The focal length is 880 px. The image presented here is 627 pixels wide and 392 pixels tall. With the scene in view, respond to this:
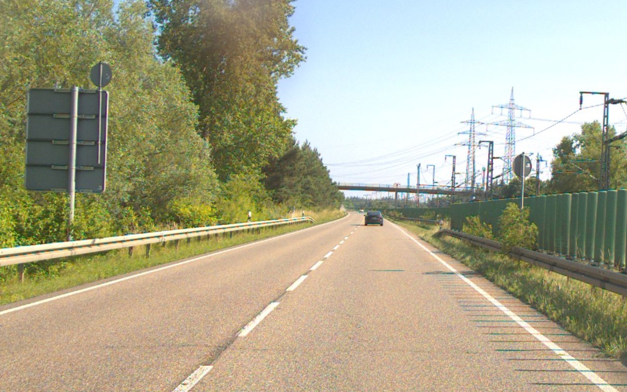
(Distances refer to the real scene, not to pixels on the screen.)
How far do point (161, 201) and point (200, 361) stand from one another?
42.6 metres

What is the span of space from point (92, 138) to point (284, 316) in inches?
480

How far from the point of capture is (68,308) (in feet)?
46.0

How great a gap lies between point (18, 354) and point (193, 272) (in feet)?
41.0

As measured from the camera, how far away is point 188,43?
214 ft

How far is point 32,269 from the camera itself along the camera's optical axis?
773 inches

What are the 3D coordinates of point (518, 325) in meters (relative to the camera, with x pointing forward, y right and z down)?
(11.92, 2.81, 1.70)

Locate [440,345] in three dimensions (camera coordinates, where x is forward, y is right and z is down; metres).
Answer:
(10.18, 1.48, 1.66)

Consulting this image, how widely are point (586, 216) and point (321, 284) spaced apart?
5.57 meters

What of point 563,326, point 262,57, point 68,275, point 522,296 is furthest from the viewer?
point 262,57

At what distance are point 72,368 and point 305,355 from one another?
2316mm

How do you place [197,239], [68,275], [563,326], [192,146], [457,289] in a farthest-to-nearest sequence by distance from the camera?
[192,146]
[197,239]
[68,275]
[457,289]
[563,326]

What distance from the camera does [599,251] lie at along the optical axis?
15.0 m

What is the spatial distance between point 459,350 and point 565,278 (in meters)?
8.45

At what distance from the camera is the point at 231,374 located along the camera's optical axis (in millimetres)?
8266

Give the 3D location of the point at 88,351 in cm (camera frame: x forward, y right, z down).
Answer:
(984, -242, 161)

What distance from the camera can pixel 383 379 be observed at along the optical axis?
8051 mm

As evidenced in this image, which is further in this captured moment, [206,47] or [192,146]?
[206,47]

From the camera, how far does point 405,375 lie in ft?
26.9

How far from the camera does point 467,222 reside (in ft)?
124

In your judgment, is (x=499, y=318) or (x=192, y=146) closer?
(x=499, y=318)

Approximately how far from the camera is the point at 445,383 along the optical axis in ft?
25.7

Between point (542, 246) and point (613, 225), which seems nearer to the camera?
point (613, 225)
